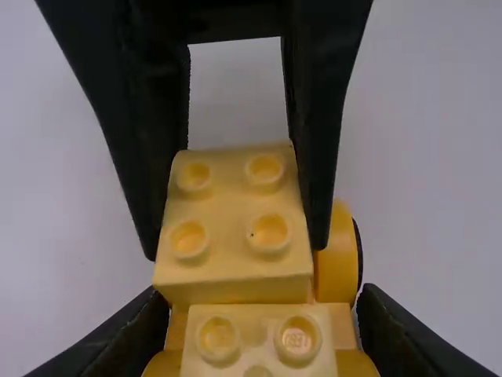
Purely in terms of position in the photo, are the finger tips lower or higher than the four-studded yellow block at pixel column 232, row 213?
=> lower
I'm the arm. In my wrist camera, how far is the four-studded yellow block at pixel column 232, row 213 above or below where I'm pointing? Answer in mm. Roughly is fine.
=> 35 up
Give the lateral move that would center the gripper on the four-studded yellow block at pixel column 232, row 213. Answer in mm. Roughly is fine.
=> 7 to the left
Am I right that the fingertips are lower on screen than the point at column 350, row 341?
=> no
